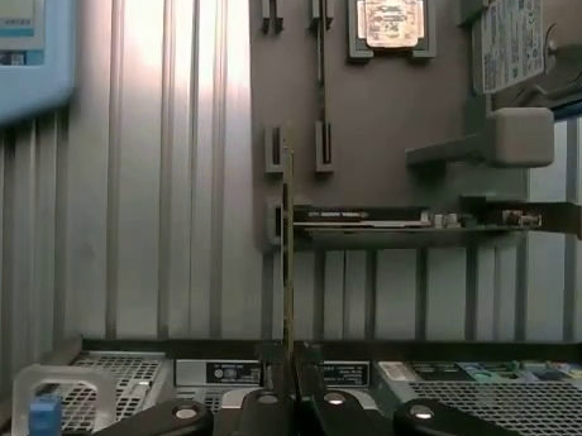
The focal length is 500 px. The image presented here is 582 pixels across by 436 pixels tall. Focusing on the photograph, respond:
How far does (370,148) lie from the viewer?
37.9 centimetres

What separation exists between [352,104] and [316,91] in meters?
0.03

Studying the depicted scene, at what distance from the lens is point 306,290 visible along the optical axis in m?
0.39

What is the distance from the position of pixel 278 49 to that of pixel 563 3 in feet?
0.61

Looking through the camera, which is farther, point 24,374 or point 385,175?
point 385,175

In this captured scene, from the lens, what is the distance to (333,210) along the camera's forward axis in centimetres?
31.1

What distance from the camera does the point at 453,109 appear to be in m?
0.38

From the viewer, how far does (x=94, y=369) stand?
24.7cm

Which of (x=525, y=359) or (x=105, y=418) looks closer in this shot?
(x=105, y=418)

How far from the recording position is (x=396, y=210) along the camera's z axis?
312 mm

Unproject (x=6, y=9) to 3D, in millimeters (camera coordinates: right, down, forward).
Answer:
(-198, -145, 327)

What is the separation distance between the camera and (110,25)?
1.197 feet

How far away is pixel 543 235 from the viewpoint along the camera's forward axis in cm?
40.2

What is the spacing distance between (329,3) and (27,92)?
22.0 cm

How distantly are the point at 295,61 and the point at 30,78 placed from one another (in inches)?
7.41

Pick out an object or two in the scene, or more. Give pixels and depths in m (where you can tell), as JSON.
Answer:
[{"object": "upright expansion card", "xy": [428, 221], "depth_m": 0.314}, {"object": "grey holder tray", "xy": [365, 125], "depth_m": 0.378}, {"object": "ram", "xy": [287, 253]}]

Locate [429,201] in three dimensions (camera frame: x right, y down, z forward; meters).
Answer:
(0.105, -0.013, 0.385)
